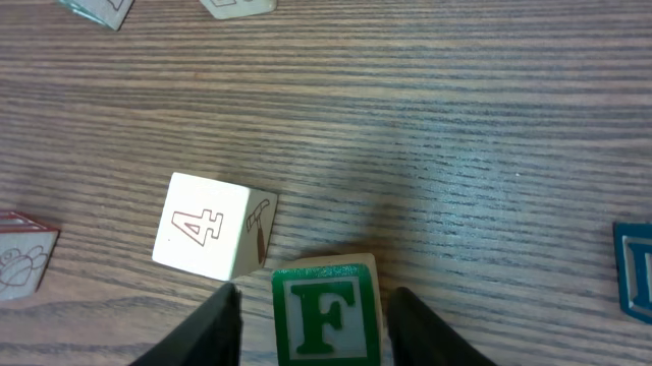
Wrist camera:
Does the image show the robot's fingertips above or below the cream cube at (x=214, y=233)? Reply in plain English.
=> In the image, the robot's fingertips are below the cream cube at (x=214, y=233).
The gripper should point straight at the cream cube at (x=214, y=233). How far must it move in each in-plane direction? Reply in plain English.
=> Shift 3.4 cm left and 1.2 cm up.
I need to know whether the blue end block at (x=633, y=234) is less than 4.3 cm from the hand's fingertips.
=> No.
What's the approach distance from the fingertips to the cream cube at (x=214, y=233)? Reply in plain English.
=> 1.7 cm forward.
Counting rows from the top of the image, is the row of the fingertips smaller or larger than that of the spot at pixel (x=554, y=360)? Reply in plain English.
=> The row number is smaller for the fingertips.
